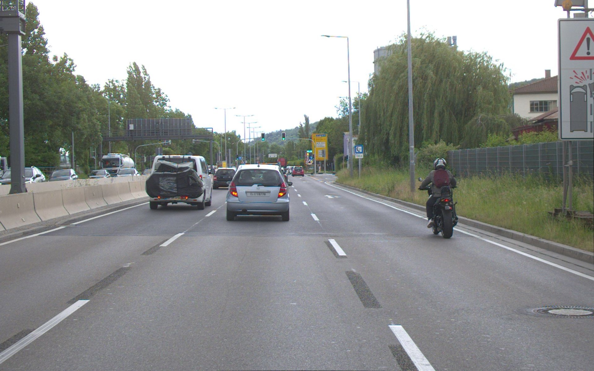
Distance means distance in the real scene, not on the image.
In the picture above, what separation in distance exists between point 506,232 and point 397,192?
2609 cm

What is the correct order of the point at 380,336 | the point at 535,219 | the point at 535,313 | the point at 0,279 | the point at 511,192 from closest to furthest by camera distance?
1. the point at 380,336
2. the point at 535,313
3. the point at 0,279
4. the point at 535,219
5. the point at 511,192

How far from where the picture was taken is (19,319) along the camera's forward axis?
10.6 meters

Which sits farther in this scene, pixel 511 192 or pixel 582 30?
pixel 511 192

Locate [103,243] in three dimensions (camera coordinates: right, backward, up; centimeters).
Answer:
(-369, -2044, -119)

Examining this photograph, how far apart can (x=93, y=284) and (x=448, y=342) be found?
229 inches

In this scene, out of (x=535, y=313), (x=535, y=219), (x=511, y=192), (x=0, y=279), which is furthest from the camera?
(x=511, y=192)

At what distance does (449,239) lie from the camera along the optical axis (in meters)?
22.4

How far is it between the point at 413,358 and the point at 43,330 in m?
3.51

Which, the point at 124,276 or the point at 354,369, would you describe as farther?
the point at 124,276

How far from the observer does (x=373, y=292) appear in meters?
12.9

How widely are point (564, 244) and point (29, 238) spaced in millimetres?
10667

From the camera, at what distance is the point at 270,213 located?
28.4 metres

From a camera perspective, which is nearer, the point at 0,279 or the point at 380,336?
the point at 380,336

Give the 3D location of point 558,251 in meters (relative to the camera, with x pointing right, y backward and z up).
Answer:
(4.72, -18.94, -1.24)

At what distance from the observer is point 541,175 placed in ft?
116

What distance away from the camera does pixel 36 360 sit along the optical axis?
839cm

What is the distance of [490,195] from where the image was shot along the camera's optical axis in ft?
117

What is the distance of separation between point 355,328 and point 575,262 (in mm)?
8165

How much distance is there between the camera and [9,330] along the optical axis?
9779 mm

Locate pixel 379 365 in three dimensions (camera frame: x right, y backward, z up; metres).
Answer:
(0.65, -8.18, -1.41)

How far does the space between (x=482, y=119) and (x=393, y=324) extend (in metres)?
67.9

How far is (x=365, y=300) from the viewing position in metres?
12.2
